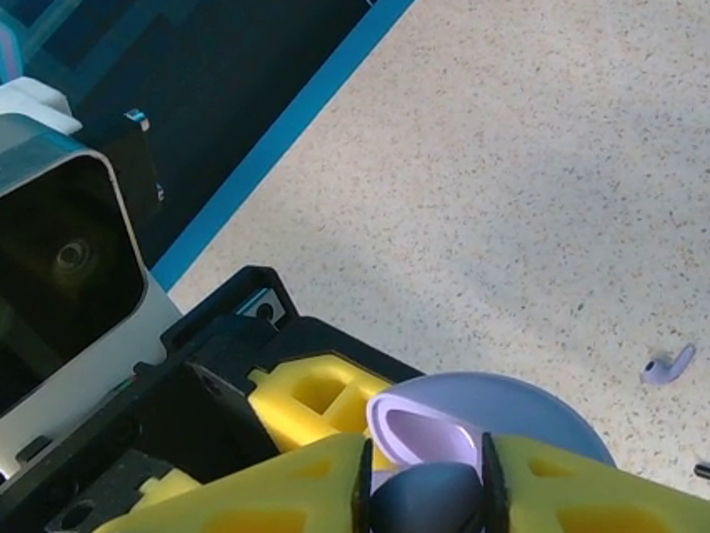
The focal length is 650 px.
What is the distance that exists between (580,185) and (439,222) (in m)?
0.120

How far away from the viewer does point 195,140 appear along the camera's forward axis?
73.7cm

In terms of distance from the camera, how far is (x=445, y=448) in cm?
11.2

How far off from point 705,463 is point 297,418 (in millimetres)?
295

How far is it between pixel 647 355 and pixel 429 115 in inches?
12.31

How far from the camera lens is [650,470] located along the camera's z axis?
1.159ft

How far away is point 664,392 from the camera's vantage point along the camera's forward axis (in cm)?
36.7

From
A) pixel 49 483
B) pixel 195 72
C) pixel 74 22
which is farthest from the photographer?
pixel 195 72

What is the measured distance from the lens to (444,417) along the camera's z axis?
0.109 m

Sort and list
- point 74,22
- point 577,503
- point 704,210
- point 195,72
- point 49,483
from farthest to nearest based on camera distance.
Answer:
point 195,72
point 74,22
point 704,210
point 49,483
point 577,503

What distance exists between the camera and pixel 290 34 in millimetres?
737

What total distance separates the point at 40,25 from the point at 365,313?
40.1cm

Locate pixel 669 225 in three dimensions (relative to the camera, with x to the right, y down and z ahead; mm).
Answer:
(207, -26, 410)

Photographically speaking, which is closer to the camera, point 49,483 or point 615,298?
point 49,483

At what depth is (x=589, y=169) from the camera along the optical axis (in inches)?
18.42

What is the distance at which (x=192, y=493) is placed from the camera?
75 mm

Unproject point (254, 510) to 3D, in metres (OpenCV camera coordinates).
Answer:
(-0.011, 0.026, 0.073)

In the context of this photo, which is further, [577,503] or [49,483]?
[49,483]

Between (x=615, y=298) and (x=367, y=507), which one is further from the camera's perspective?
(x=615, y=298)

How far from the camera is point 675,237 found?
0.403 m

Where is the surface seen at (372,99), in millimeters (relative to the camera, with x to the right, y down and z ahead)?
(19, -173, 668)

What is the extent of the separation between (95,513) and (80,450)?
0.047ft

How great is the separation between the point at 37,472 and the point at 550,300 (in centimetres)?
35.9
